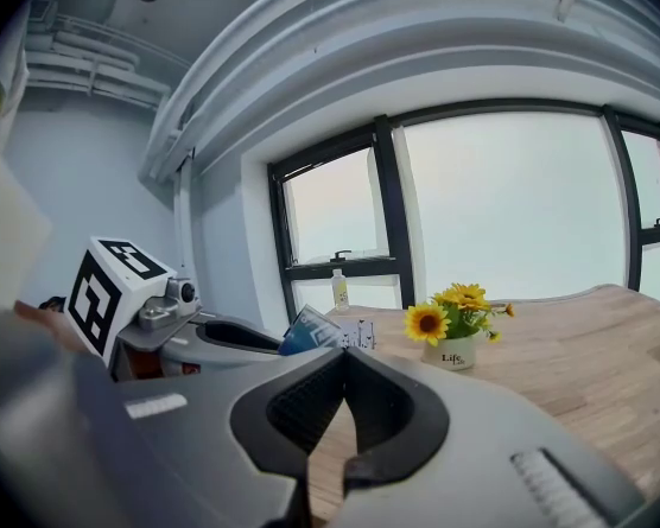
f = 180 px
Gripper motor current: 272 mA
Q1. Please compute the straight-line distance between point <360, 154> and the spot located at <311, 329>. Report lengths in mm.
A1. 1161 millimetres.

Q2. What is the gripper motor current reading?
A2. 272 mA

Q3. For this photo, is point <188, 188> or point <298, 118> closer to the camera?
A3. Point <298, 118>.

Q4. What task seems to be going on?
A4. A gripper seems to be handling items at a wooden table, though the exact task isn't clear.

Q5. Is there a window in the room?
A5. Yes, there is.

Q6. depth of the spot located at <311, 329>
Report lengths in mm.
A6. 133 millimetres.

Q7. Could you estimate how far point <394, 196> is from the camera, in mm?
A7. 894 millimetres.

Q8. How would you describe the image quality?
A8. Wide-angle distortion, with blur near the edges.

